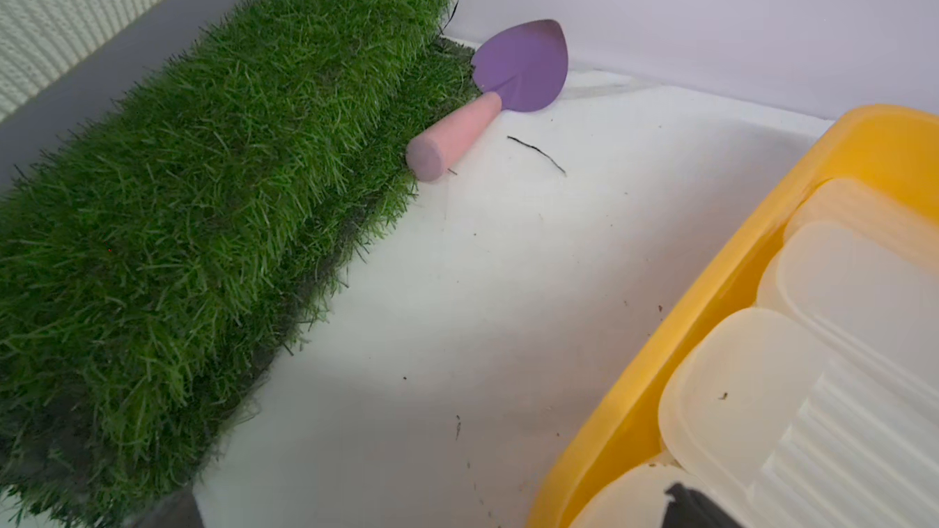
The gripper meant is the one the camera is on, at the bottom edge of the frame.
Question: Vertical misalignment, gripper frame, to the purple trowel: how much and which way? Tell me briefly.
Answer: That's 46 millimetres up, gripper frame.

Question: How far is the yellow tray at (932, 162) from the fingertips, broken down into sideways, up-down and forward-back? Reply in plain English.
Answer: 279 millimetres to the right, 10 millimetres up and 196 millimetres forward in the hand's frame.

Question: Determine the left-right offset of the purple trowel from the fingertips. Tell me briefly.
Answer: That's 61 millimetres to the right.

